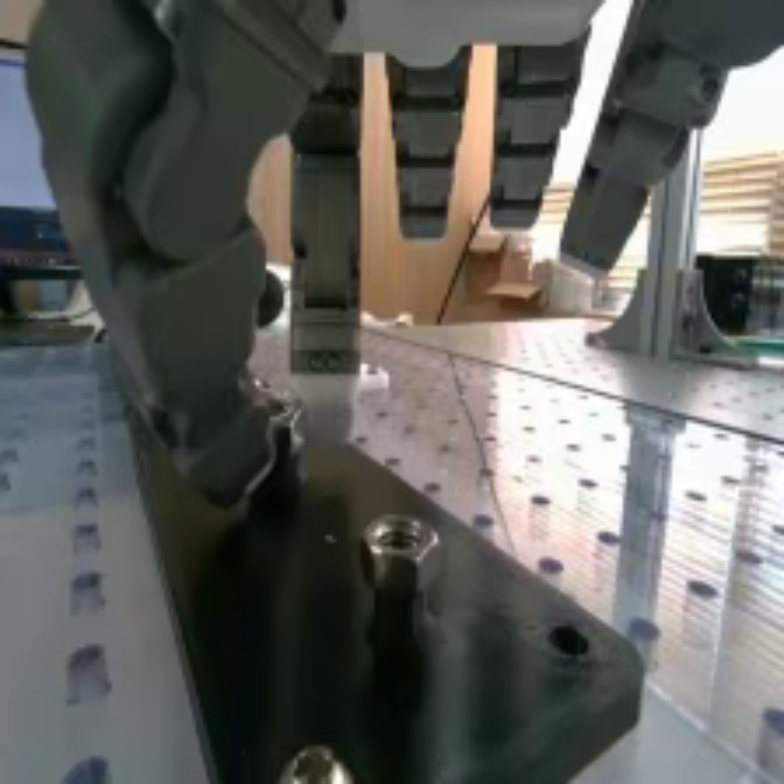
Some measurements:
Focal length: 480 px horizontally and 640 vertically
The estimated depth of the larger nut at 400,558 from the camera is 8 cm.
